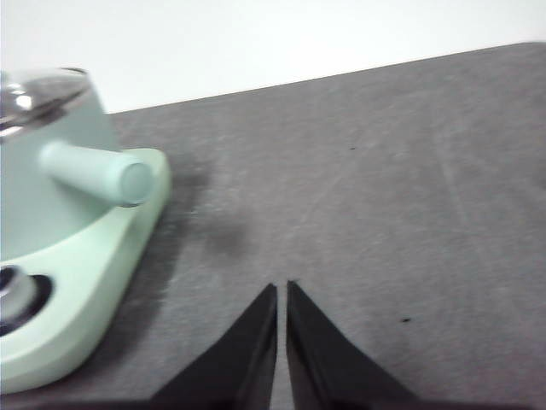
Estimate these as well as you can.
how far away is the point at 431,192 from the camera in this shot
I'd say 34.8cm.
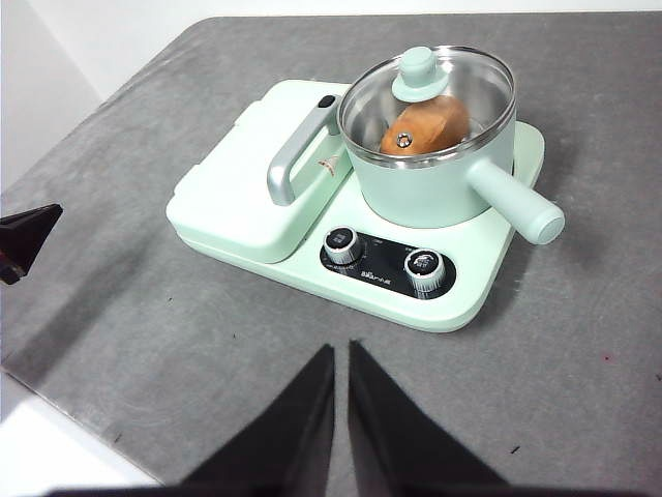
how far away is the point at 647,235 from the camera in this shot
I'd say 43.5cm.
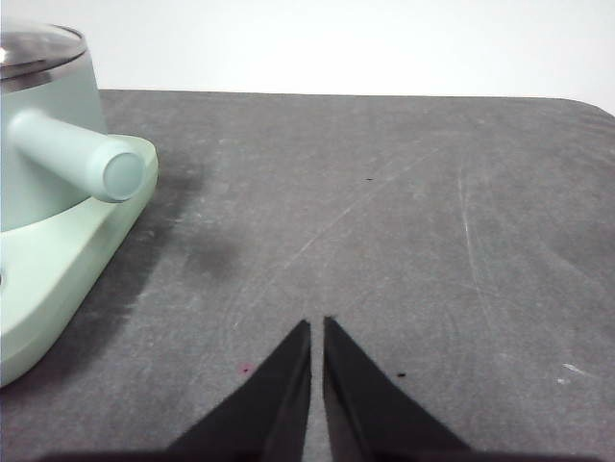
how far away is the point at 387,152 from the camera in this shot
I'd say 50.5cm.
